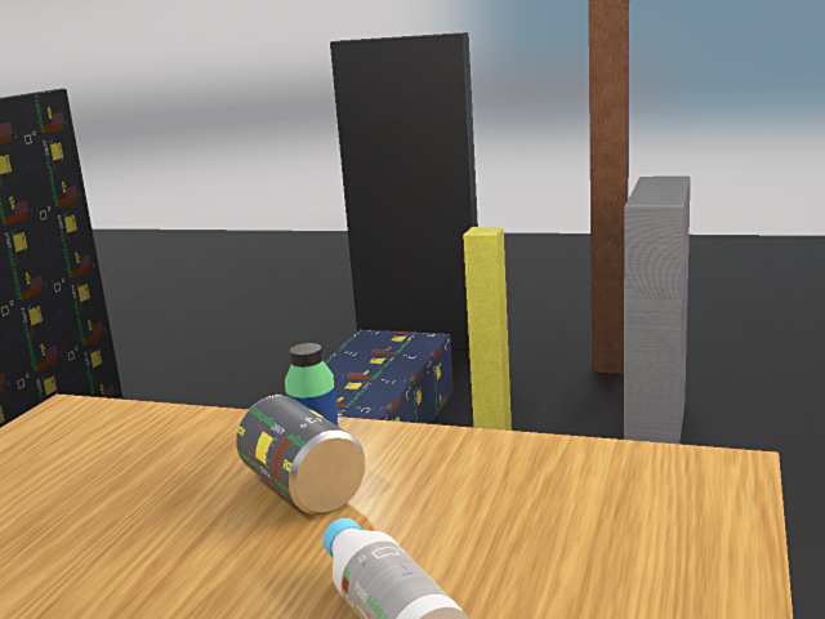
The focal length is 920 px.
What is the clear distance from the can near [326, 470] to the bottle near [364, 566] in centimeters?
7.1
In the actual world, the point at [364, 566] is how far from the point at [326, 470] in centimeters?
15.6
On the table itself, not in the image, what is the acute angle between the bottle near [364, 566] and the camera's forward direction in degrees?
27
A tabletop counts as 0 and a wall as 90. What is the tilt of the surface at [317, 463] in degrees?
90
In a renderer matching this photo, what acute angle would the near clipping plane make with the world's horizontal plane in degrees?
72
